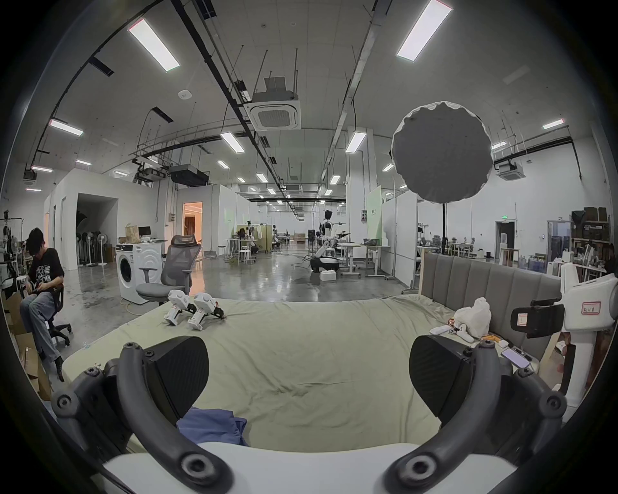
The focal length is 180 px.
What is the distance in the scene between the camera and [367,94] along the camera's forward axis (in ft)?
12.756

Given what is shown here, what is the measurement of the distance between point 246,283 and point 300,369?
3.200 metres

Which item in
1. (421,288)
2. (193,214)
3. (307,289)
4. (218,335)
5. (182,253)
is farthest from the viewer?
(193,214)

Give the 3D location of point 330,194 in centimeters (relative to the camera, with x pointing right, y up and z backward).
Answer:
(89.2, 229.8, -770.5)

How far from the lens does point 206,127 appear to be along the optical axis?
4.977m

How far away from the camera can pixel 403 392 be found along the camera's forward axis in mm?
408

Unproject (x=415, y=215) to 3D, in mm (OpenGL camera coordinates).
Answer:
(1758, 535, -2685)

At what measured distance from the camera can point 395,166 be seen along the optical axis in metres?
1.252

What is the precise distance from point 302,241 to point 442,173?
6.598m

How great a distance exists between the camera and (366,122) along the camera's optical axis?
5303mm

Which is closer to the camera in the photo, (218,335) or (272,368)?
(272,368)

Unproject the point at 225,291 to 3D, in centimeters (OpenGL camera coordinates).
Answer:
(-147.9, -77.7, -294.1)

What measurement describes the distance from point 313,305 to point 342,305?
0.201m

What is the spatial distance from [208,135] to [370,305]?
24.501 feet

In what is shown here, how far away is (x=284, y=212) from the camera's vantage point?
7.782 m

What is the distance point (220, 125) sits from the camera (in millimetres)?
4957

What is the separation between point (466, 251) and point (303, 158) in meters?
9.281

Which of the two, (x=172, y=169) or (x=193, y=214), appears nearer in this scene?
(x=172, y=169)

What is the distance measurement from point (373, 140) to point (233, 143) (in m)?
5.171

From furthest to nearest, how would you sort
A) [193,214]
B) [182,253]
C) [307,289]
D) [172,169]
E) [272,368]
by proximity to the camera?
[193,214], [172,169], [307,289], [182,253], [272,368]

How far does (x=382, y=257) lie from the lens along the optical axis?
14.563ft

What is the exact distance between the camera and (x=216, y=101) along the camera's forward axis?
12.804ft

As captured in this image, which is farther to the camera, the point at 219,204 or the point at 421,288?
the point at 219,204
